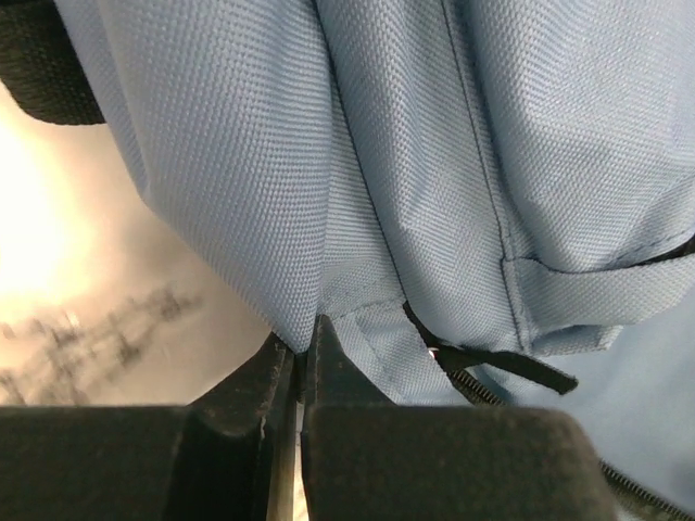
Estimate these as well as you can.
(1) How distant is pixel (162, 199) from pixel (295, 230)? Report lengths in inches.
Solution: 1 in
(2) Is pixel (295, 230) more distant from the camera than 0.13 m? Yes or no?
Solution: no
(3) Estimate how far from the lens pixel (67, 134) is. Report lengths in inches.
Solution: 5 in
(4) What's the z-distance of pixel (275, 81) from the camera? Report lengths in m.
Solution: 0.09 m
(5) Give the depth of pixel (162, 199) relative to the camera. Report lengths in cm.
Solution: 10 cm
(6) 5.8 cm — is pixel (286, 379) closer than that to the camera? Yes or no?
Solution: no
